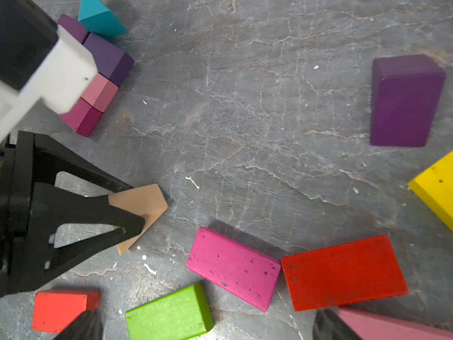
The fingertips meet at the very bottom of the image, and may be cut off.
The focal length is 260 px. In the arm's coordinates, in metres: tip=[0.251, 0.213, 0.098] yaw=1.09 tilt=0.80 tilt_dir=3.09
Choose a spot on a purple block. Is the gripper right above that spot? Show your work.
Purple block: pixel (407, 77)
Where the gripper would land: (256, 291)
Error right in the image ≈ 0.092 m
Error up in the image ≈ 0.110 m
Image right, in the arm's axes = (cos(yaw), sin(yaw)) = (cos(1.09), sin(1.09)) = (0.462, 0.887)
Image up, in the arm's axes = (-sin(yaw), cos(yaw)) = (-0.887, 0.462)
Move = error right × image right + error up × image up = 0.092 × (0.462, 0.887) + 0.110 × (-0.887, 0.462) = (-0.055, 0.132) m
New position = tip + move = (0.251, 0.213) + (-0.055, 0.132) = (0.196, 0.345) m
Distance to move = √((-0.055)² + 0.132²) = 0.143 m
Lined up (within 0.02 m)? 0.143 ≥ 0.02, so no
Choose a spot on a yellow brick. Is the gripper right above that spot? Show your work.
Yellow brick: pixel (448, 182)
Where the gripper would land: (256, 291)
Error right in the image ≈ 0.105 m
Error up in the image ≈ 0.057 m
Image right, in the arm's axes = (cos(yaw), sin(yaw)) = (cos(1.09), sin(1.09)) = (0.462, 0.887)
Image up, in the arm's axes = (-sin(yaw), cos(yaw)) = (-0.887, 0.462)
Move = error right × image right + error up × image up = 0.105 × (0.462, 0.887) + 0.057 × (-0.887, 0.462) = (-0.002, 0.119) m
New position = tip + move = (0.251, 0.213) + (-0.002, 0.119) = (0.249, 0.332) m
Distance to move = √((-0.002)² + 0.119²) = 0.119 m
Lined up (within 0.02 m)? 0.119 ≥ 0.02, so no
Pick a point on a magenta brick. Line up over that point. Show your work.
Magenta brick: pixel (234, 266)
Where the gripper would land: (256, 291)
Error right in the image ≈ -0.014 m
Error up in the image ≈ 0.013 m
Image right, in the arm's axes = (cos(yaw), sin(yaw)) = (cos(1.09), sin(1.09)) = (0.462, 0.887)
Image up, in the arm's axes = (-sin(yaw), cos(yaw)) = (-0.887, 0.462)
Move = error right × image right + error up × image up = -0.014 × (0.462, 0.887) + 0.013 × (-0.887, 0.462) = (-0.018, -0.006) m
New position = tip + move = (0.251, 0.213) + (-0.018, -0.006) = (0.233, 0.207) m
Distance to move = √((-0.018)² + (-0.006)²) = 0.019 m
Lined up before moving (within 0.02 m)? 0.019 < 0.02, so yes
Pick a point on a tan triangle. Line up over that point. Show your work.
Tan triangle: pixel (141, 200)
Where the gripper would land: (256, 291)
Error right in the image ≈ -0.088 m
Error up in the image ≈ 0.058 m
Image right, in the arm's axes = (cos(yaw), sin(yaw)) = (cos(1.09), sin(1.09)) = (0.462, 0.887)
Image up, in the arm's axes = (-sin(yaw), cos(yaw)) = (-0.887, 0.462)
Move = error right × image right + error up × image up = -0.088 × (0.462, 0.887) + 0.058 × (-0.887, 0.462) = (-0.092, -0.051) m
New position = tip + move = (0.251, 0.213) + (-0.092, -0.051) = (0.159, 0.162) m
Distance to move = √((-0.092)² + (-0.051)²) = 0.105 m
Lined up before moving (within 0.02 m)? 0.105 ≥ 0.02, so no
